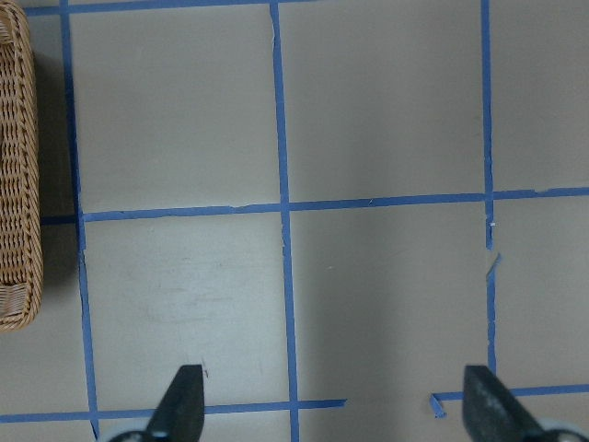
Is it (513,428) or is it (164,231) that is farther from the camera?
(164,231)

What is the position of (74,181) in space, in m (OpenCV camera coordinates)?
(-0.254, -0.047, 0.487)

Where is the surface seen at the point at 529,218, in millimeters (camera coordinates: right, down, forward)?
(272, -5, 498)

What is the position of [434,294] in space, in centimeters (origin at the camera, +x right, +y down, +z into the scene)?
(16.2, 8.4, 50.2)

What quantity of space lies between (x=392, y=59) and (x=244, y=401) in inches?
17.01

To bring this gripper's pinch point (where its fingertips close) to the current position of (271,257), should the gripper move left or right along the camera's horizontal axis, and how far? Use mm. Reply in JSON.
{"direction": "left", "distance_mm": 43}

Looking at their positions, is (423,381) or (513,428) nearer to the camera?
(513,428)

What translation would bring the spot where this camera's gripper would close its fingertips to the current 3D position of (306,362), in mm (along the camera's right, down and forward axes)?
(-2, 107, 344)

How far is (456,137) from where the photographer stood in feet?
1.609

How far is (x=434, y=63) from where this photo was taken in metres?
0.485

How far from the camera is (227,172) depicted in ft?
1.604

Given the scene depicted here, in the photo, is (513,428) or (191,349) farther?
(191,349)

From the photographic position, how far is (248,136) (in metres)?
0.487

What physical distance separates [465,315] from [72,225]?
0.469 metres

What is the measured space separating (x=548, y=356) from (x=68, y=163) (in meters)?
0.607

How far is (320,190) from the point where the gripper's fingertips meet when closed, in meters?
0.345

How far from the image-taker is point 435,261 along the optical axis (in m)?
0.499

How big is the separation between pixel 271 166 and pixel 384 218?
144 mm

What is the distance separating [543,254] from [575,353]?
0.418ft

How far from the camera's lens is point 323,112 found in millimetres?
486

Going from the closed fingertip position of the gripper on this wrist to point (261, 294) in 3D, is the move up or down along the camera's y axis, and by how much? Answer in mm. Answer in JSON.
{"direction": "down", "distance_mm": 26}

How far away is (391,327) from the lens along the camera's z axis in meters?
0.503

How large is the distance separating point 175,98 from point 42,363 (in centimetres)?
34.6

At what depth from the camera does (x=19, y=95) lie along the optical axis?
417 millimetres

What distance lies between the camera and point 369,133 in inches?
19.23
